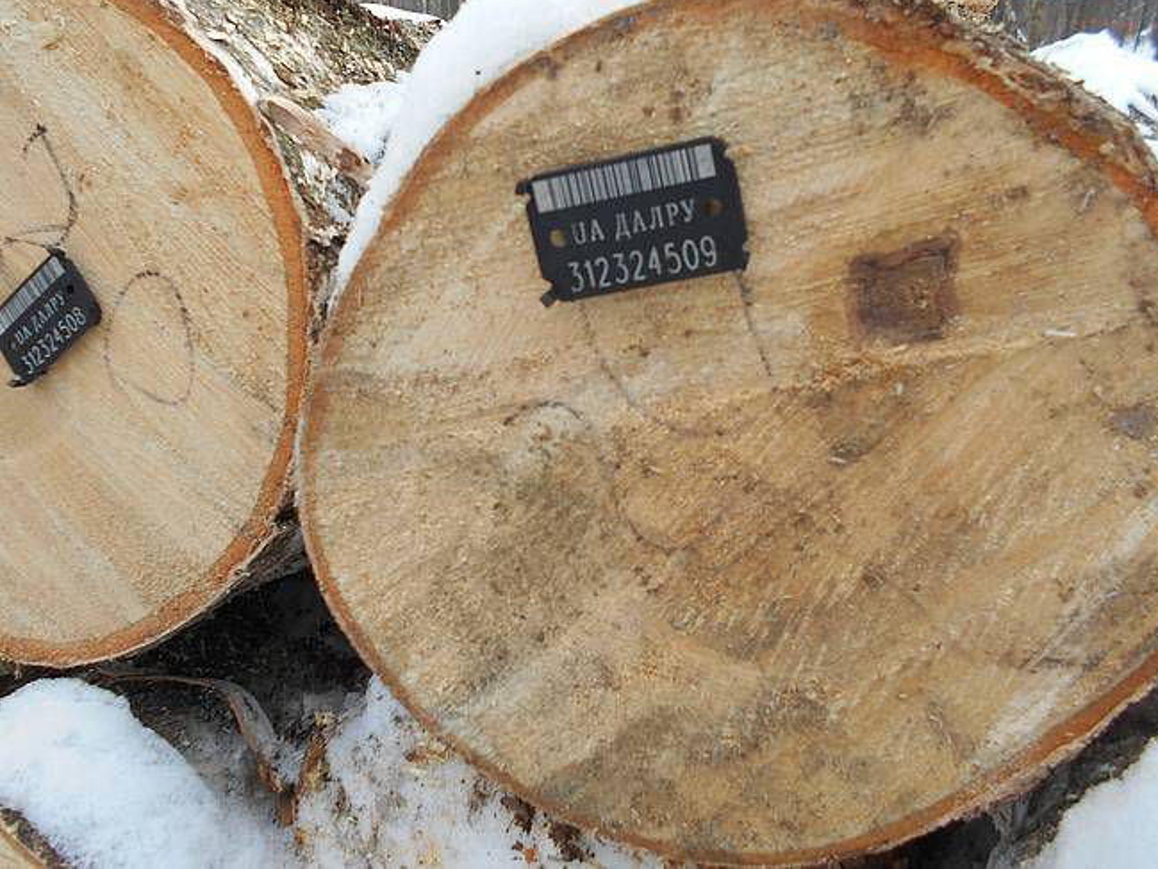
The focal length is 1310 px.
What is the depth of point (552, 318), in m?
0.508
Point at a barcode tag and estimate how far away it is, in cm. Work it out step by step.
Pixel: (637, 220)
Edges: (534, 240), (741, 202)
Span in pixels = sqrt((741 - 534)**2 + (240 - 202)**2) = 210 px
Real span ~ 7.8 cm
Depth = focal length * real span / span in pixels = 1310 * 7.8 / 210 = 48.7 cm
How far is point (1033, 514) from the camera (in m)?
0.494
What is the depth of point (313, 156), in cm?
60.1
